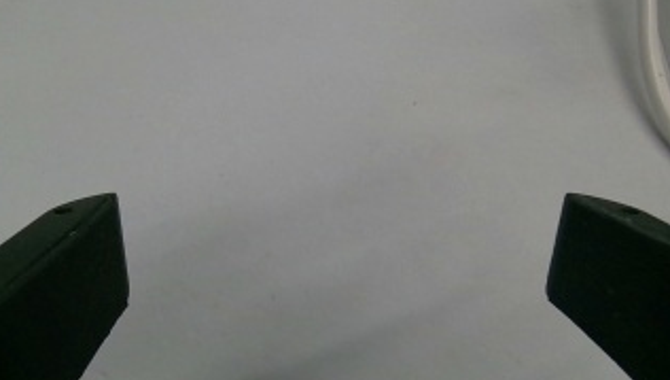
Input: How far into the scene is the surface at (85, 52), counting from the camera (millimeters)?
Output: About 178 mm
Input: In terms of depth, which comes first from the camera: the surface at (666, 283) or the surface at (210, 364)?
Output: The surface at (666, 283)
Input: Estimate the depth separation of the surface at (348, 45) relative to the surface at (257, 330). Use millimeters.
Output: About 63 mm
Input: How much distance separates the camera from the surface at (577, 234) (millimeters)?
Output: About 91 mm
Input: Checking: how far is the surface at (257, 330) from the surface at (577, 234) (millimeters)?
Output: About 89 mm
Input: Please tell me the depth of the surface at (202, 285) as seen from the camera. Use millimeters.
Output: About 139 mm
